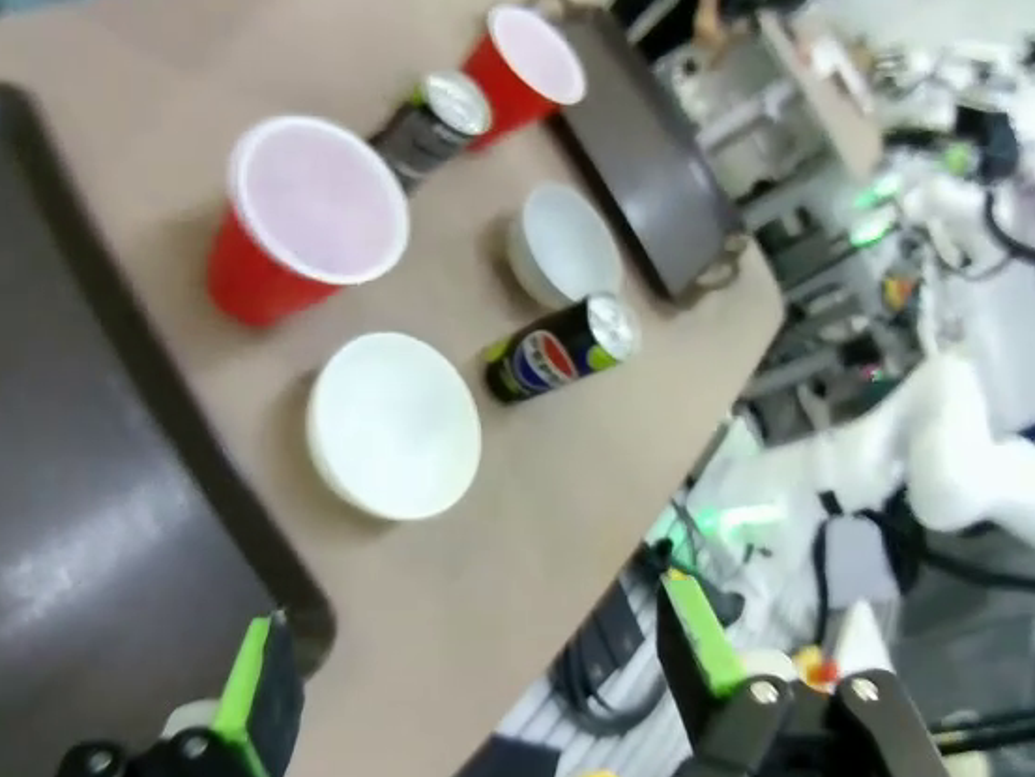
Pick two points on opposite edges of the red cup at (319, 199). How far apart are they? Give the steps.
True size ≈ 10.3 cm
Edges: (214, 246), (387, 170)
Size in the image = √((387 − 214)² + (246 − 170)²) = 189 px
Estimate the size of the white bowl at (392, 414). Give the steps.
True size ≈ 11.0 cm
Edges: (393, 334), (393, 519)
Size in the image = 519 − 334 = 185 px
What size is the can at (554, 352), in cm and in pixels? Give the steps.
True size ≈ 11.8 cm
Edges: (487, 384), (633, 316)
Size in the image = √((633 − 487)² + (384 − 316)²) = 161 px
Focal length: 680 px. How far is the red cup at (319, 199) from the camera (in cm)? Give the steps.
Depth = focal length × true size ÷ size in the image = 680 × 10.3 ÷ 189 = 37.1 cm
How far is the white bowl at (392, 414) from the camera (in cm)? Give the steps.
Depth = focal length × true size ÷ size in the image = 680 × 11.0 ÷ 185 = 40.4 cm
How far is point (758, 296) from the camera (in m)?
0.879
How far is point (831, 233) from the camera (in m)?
2.104
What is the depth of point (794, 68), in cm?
181.4
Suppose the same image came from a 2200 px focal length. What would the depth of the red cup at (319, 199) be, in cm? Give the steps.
Depth = focal length × true size ÷ size in the image = 2200 × 10.3 ÷ 189 = 119.9 cm
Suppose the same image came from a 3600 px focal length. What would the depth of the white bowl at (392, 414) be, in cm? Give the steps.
Depth = focal length × true size ÷ size in the image = 3600 × 11.0 ÷ 185 = 214.1 cm
